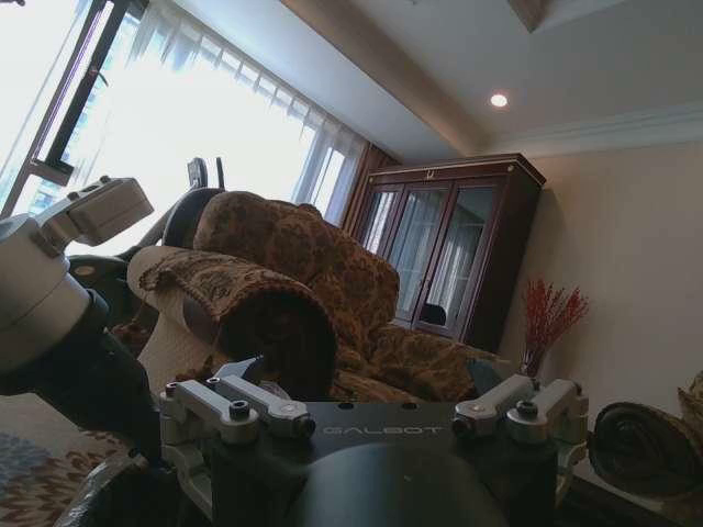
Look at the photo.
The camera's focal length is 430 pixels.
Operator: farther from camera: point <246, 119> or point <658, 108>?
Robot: point <246, 119>
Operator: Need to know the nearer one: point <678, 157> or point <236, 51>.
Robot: point <678, 157>
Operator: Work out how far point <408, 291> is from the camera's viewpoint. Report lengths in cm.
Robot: 336
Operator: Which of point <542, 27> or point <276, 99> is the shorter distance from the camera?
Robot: point <542, 27>
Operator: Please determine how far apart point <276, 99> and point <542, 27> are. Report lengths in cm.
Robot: 210
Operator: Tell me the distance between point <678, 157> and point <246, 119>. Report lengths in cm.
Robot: 303
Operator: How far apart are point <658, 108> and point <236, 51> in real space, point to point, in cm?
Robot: 302
